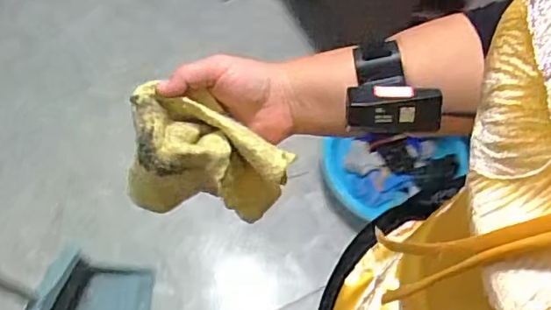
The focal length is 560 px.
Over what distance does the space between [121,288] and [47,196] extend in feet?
1.162

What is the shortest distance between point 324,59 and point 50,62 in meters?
1.293

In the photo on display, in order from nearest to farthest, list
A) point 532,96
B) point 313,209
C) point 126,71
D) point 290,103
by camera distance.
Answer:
1. point 532,96
2. point 290,103
3. point 313,209
4. point 126,71

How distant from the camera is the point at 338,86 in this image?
0.456m

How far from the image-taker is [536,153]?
7.65 inches

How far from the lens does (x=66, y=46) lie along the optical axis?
5.178 ft

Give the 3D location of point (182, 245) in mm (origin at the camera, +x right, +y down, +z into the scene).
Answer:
(-233, 227, 1399)

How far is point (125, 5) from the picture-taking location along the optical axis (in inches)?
66.09

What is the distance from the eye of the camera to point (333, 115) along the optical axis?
465 mm

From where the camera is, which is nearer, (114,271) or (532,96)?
(532,96)

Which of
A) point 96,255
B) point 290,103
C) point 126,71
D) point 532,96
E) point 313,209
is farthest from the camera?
point 126,71

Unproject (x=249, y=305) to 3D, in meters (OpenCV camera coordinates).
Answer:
(-0.065, 0.380, 1.415)

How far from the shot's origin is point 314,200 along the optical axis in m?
1.455

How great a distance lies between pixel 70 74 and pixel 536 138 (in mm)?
1550

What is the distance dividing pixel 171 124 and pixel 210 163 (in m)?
0.048

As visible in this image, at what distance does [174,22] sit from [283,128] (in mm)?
1339

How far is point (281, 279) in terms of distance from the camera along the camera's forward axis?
4.752ft

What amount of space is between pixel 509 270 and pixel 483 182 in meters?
0.033

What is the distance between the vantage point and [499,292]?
0.642 ft

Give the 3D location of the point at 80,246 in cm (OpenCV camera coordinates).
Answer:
(-45.8, 21.5, 131.4)

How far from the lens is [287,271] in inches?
57.19

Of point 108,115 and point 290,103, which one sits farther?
point 108,115
